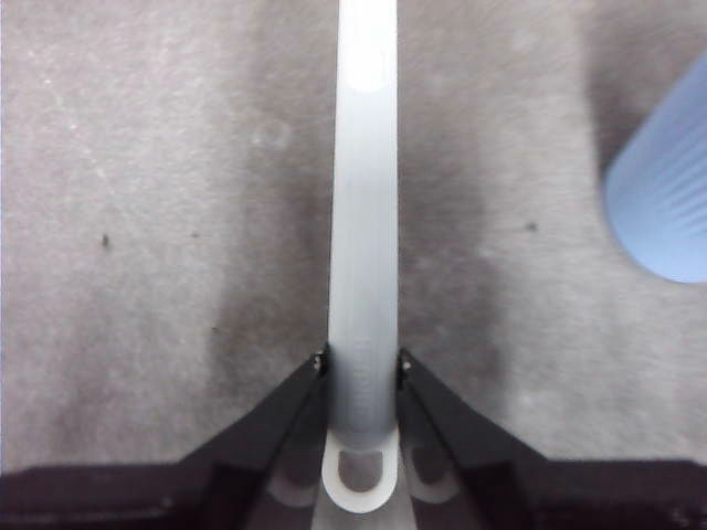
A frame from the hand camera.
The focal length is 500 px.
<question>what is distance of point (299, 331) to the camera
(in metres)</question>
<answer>0.166 m</answer>
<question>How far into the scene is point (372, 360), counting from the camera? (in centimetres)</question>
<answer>11.8 cm</answer>
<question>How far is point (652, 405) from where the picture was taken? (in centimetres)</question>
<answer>17.0 cm</answer>
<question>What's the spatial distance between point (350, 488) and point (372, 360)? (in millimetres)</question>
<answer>33 mm</answer>
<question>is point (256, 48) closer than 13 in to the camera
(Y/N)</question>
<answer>Y</answer>
